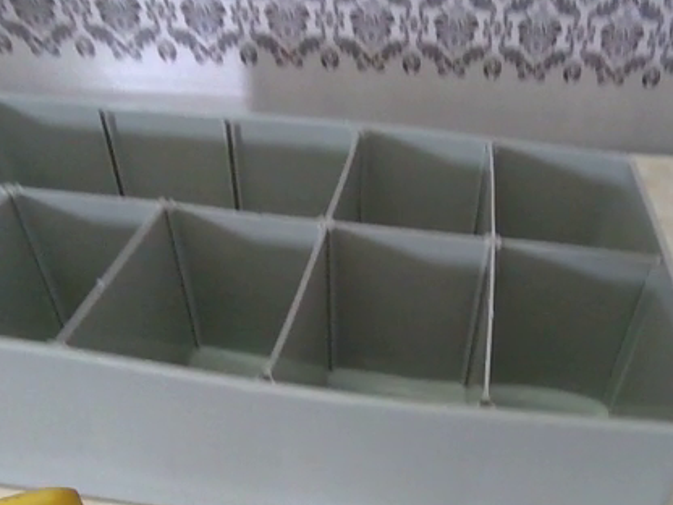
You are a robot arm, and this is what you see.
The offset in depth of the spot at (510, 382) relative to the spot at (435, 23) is -19 cm.
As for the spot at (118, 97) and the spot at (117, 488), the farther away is the spot at (118, 97).
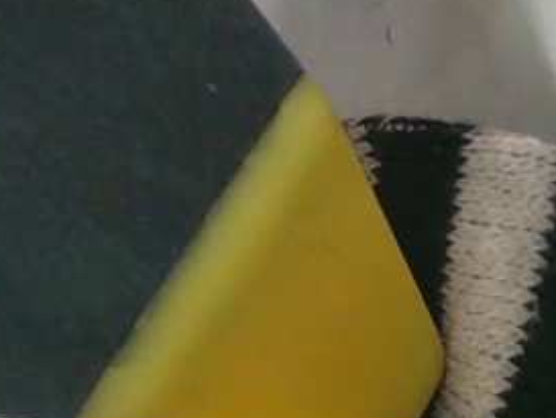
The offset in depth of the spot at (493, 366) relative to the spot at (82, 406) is 2 cm.
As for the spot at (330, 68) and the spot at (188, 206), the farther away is the spot at (330, 68).
